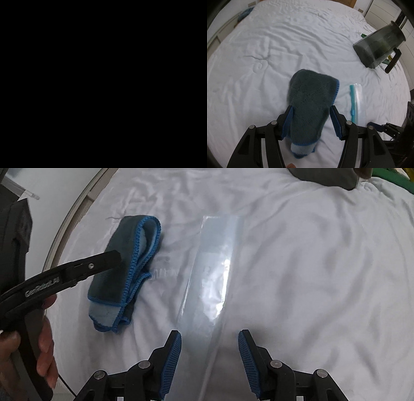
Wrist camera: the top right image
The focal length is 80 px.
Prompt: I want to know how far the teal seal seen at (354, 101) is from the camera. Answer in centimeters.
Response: Somewhere near 18 cm.

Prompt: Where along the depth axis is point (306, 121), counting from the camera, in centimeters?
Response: I'd say 11 cm.

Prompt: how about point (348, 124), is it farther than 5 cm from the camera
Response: yes

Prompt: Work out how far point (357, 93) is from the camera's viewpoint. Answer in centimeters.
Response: It's 18 cm away.

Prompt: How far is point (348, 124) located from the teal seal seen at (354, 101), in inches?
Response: Just about 5 in.

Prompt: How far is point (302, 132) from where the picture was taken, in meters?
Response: About 0.10 m.

